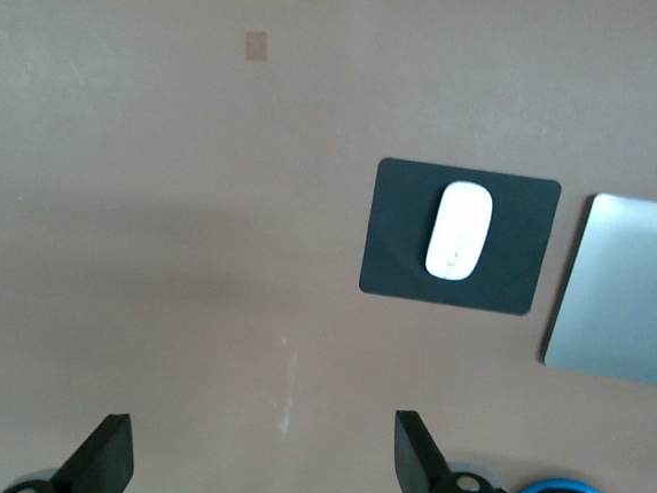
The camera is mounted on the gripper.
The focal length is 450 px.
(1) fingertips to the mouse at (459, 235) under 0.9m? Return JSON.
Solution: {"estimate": true}
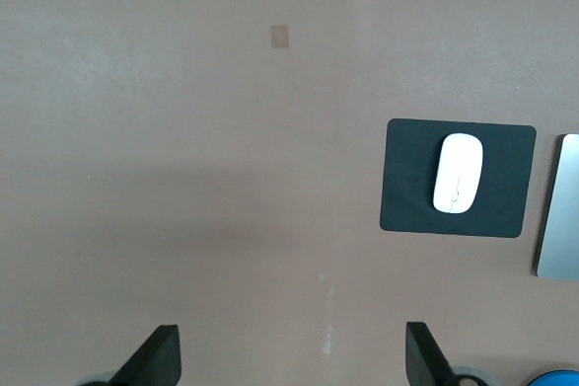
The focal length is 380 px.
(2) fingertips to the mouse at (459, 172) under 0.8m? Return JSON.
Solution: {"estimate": true}
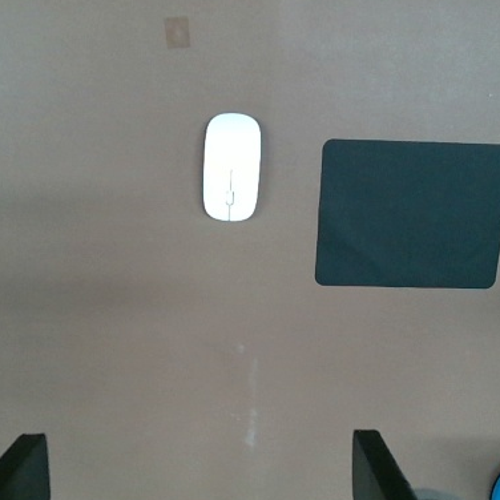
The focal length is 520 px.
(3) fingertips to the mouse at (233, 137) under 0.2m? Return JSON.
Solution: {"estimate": false}
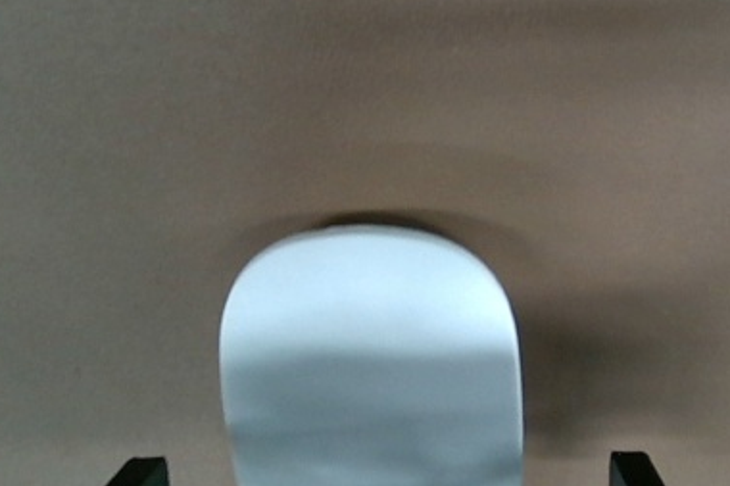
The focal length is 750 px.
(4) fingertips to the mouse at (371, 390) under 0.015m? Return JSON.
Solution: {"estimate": false}
